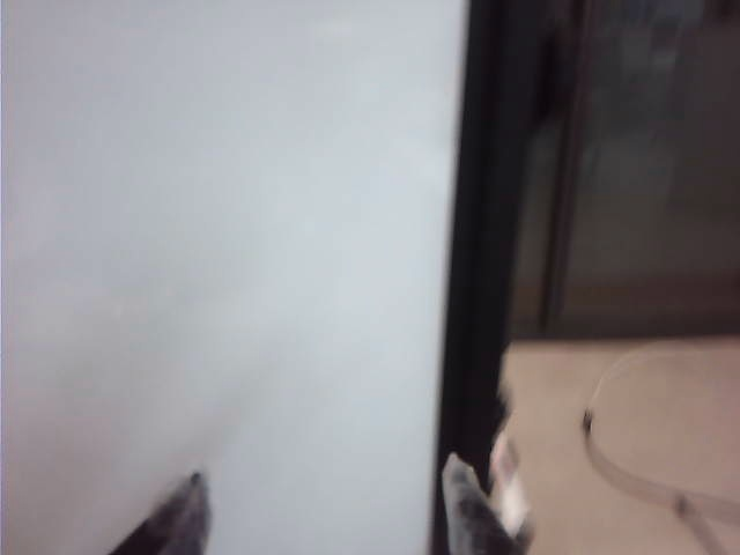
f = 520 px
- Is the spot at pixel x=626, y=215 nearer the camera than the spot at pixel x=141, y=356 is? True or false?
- false
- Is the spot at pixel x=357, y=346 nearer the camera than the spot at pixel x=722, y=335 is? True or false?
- true
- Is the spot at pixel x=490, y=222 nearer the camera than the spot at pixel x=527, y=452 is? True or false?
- true
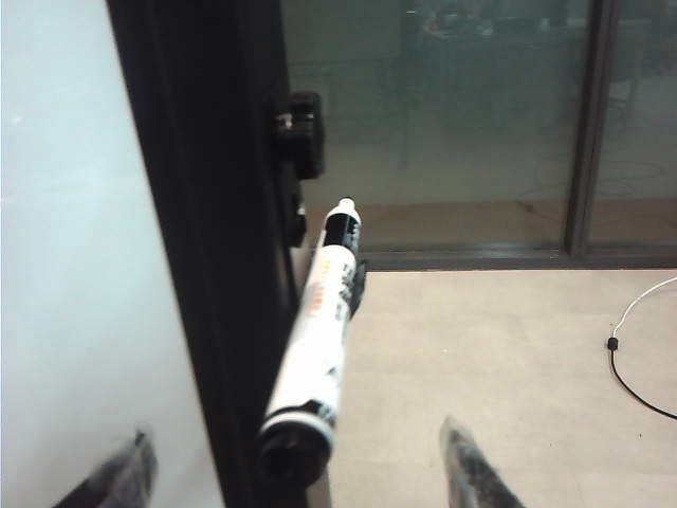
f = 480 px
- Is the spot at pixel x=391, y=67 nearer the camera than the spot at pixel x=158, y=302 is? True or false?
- false
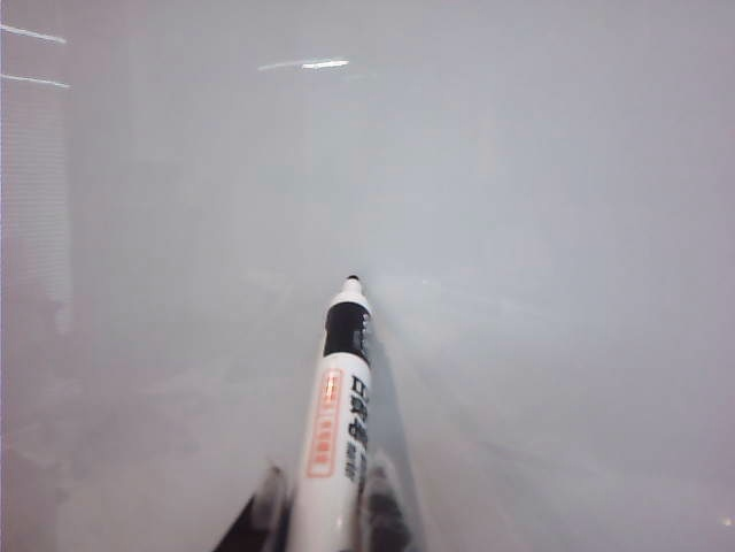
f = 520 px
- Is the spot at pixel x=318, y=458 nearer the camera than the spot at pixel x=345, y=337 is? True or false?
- true
